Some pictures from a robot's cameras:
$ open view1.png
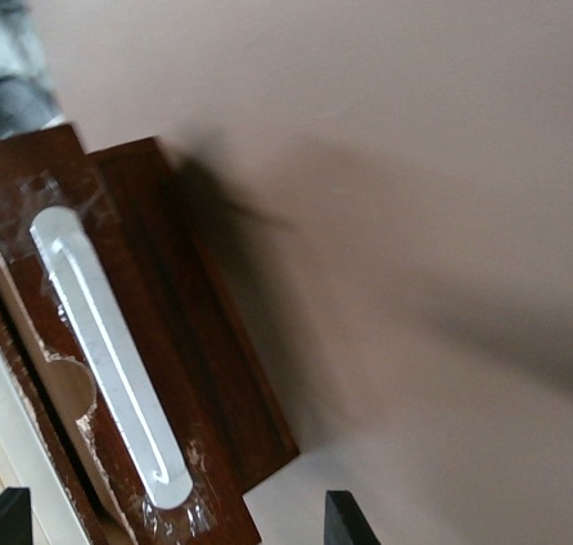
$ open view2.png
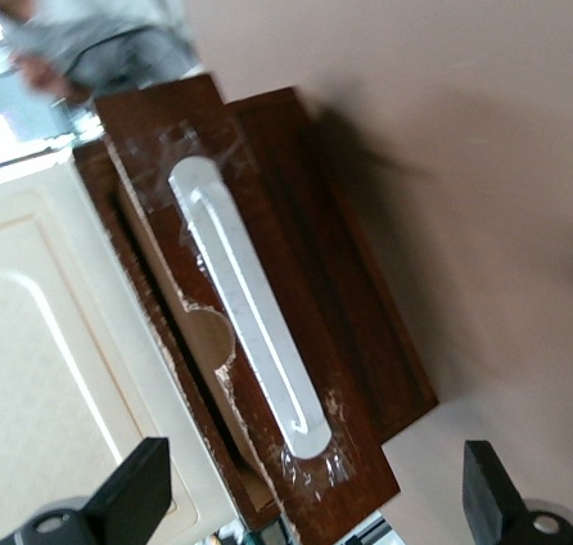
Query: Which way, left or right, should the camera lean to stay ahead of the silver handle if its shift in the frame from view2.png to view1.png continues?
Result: Left.
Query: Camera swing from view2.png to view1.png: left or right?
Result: Right.
